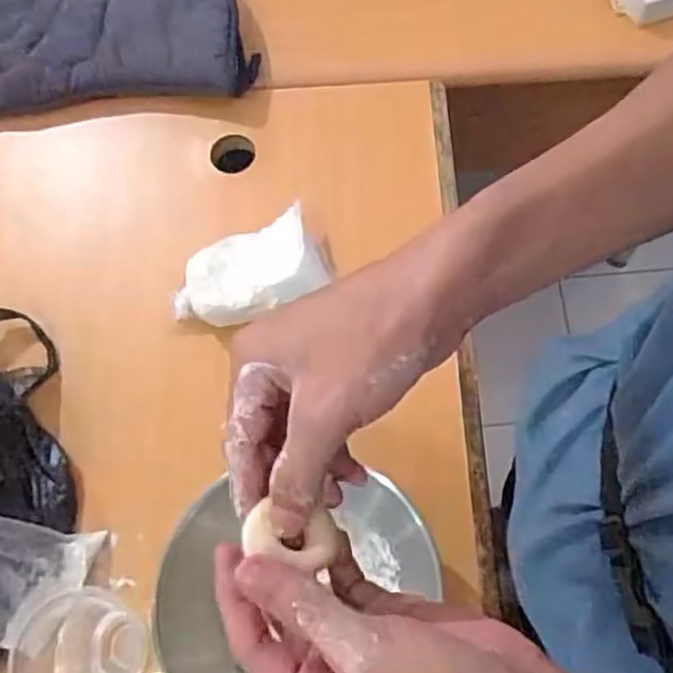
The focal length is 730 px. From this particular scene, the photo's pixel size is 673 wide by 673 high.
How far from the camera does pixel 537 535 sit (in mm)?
501

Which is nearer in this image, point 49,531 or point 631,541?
point 631,541

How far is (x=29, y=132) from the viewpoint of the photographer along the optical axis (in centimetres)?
82.0

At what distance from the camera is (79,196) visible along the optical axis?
0.824 meters

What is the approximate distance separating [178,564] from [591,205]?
1.449 ft

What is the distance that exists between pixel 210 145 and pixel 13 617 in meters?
0.490

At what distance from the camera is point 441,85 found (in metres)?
0.803

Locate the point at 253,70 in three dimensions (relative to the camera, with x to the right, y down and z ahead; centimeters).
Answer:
(-9.1, -29.6, 80.3)

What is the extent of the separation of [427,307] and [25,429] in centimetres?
52.0

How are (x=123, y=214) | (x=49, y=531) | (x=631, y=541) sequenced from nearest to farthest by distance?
(x=631, y=541) → (x=49, y=531) → (x=123, y=214)

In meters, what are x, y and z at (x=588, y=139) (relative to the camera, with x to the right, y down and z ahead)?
(0.115, -0.090, 0.322)

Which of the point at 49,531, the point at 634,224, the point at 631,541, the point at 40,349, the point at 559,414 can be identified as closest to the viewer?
the point at 634,224

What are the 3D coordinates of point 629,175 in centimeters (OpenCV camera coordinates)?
(13.4, -7.3, 32.1)

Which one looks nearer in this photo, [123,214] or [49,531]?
[49,531]

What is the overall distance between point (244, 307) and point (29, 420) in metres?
0.228

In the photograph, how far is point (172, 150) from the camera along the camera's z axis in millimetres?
794

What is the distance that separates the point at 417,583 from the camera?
2.048ft

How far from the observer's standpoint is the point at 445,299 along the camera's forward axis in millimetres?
300

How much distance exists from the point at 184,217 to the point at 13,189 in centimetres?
19.8

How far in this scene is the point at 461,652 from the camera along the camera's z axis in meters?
0.300

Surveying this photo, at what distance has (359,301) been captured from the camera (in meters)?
0.297

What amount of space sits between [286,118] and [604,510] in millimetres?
561

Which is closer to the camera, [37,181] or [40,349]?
[40,349]
